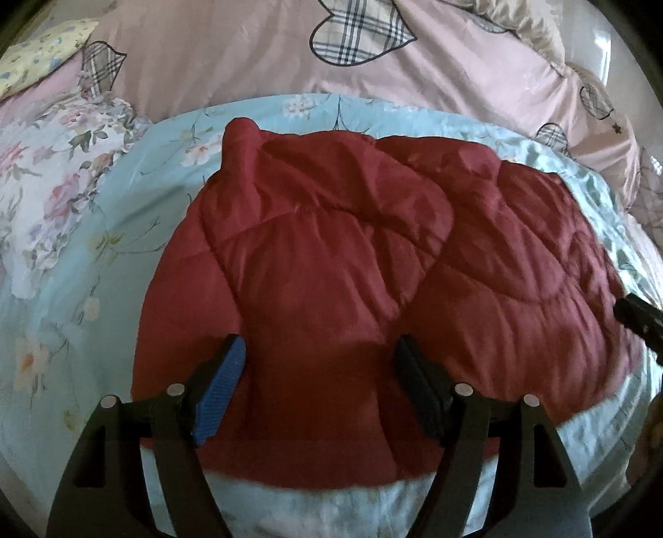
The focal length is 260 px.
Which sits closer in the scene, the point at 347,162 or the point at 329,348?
the point at 329,348

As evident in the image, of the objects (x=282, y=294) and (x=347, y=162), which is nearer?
(x=282, y=294)

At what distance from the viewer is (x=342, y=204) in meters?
0.157

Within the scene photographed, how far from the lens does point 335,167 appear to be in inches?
6.84

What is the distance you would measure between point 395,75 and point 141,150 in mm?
482

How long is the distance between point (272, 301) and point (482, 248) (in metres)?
0.127

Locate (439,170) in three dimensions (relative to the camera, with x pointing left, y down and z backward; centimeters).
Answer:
(-9.9, -8.4, -18.5)

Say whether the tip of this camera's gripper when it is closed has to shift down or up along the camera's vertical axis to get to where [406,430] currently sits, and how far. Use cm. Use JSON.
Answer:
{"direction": "down", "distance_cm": 3.1}

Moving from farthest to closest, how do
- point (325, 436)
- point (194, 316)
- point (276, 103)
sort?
point (276, 103)
point (194, 316)
point (325, 436)

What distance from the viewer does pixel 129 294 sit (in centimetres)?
20.9

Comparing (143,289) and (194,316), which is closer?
(194,316)

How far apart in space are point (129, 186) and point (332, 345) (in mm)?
393

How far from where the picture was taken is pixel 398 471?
0.255 feet

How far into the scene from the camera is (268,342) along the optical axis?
112 millimetres

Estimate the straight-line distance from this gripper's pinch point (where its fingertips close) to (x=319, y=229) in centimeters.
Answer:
6.1

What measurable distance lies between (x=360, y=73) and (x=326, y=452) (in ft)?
1.635

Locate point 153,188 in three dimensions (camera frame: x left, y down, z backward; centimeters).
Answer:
(24.0, -11.8, -29.6)

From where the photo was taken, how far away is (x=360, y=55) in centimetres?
31.7

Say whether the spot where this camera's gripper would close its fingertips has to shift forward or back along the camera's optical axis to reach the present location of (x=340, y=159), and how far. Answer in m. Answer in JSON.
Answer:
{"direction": "forward", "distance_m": 0.047}

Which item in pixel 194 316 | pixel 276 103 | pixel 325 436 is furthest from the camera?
pixel 276 103

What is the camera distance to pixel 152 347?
0.103 m

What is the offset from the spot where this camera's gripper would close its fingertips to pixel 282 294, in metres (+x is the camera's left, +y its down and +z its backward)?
(0.018, -0.023, 0.008)

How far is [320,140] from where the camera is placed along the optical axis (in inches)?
7.68

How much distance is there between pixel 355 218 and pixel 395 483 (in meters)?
0.143

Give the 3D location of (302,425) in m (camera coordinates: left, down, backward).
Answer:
(0.007, 0.063, -0.090)

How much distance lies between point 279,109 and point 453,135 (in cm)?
30.9

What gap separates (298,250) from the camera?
137 millimetres
